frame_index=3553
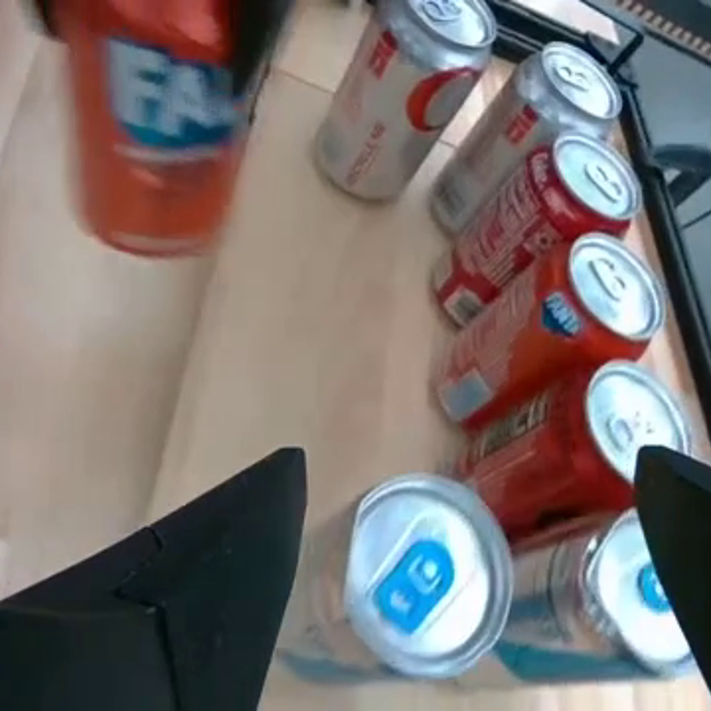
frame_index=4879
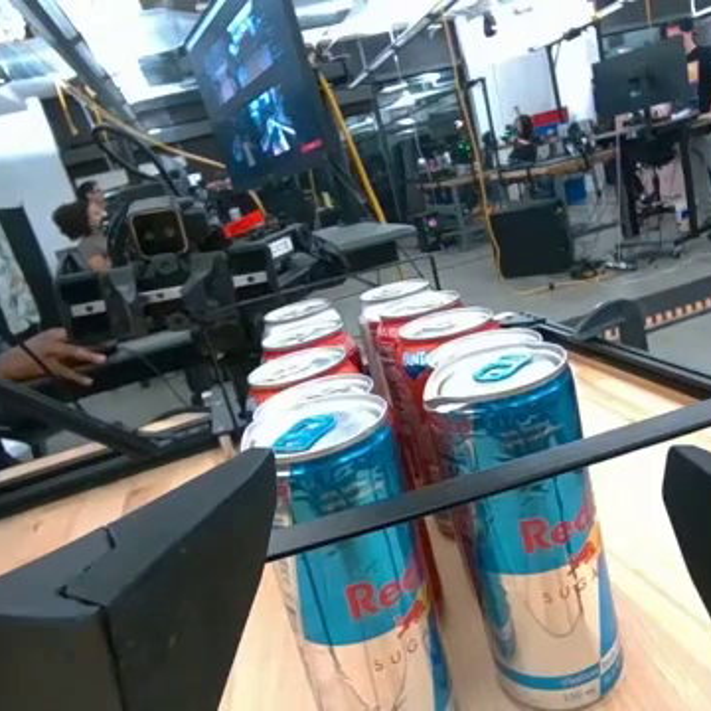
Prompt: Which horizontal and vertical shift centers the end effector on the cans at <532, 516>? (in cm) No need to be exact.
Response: You'd go 3 cm to the right and 7 cm down.

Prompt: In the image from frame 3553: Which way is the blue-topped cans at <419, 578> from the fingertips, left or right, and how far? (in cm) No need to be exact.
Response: For the blue-topped cans at <419, 578>: 1 cm to the left.

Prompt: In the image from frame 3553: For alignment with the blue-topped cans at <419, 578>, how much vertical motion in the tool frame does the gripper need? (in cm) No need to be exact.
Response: About 6 cm down.

